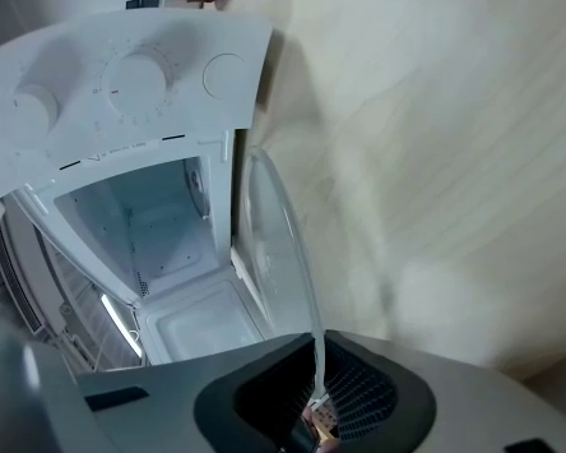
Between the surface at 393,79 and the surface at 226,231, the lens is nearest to the surface at 393,79.
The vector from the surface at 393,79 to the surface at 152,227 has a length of 567 millimeters.
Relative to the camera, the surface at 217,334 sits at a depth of 365 millimeters.
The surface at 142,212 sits 479 millimeters from the camera.
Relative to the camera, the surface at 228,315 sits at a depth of 390 millimeters.
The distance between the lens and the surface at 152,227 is 474 millimeters.
